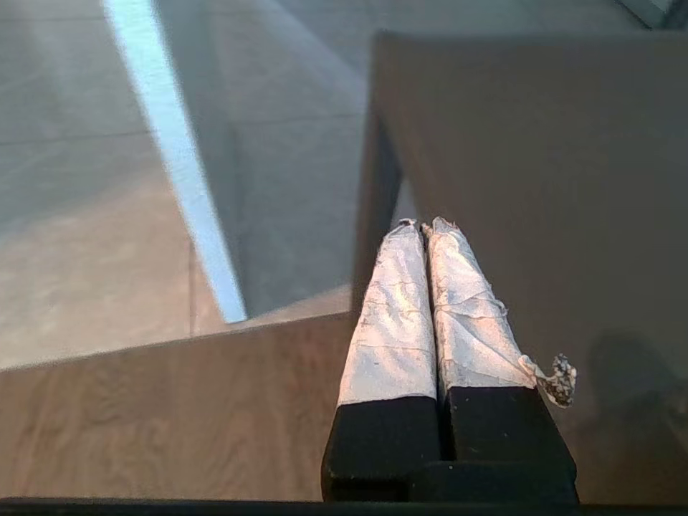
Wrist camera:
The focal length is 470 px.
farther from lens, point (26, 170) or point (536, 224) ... Point (26, 170)
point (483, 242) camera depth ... 11 inches
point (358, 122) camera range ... 52 inches
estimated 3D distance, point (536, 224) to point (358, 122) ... 43 inches
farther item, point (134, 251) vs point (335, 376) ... Point (134, 251)
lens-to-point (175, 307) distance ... 37 inches
